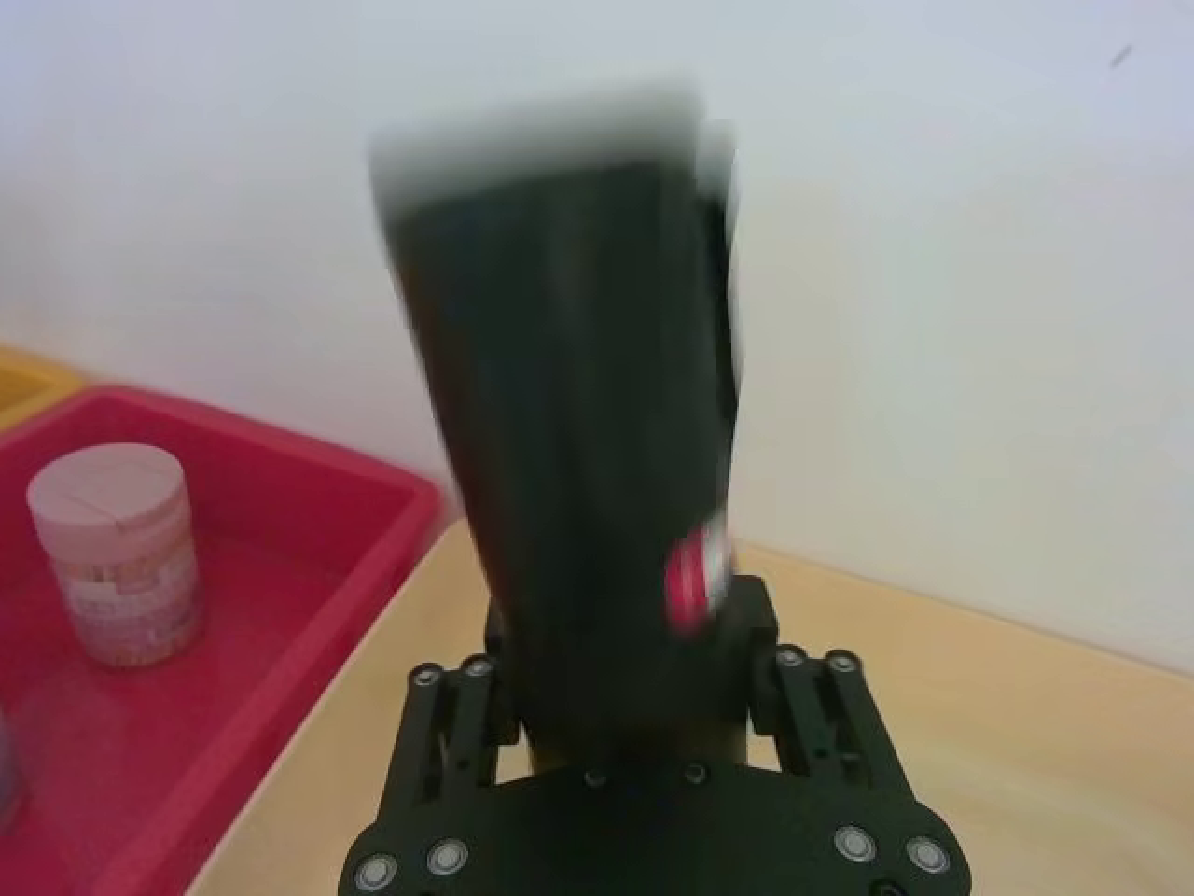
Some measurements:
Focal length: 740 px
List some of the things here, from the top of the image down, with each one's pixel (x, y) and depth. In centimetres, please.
- yellow plastic tray: [28, 383], 33.6 cm
- pink lidded jar: [112, 521], 25.3 cm
- red plastic tray: [133, 779], 26.2 cm

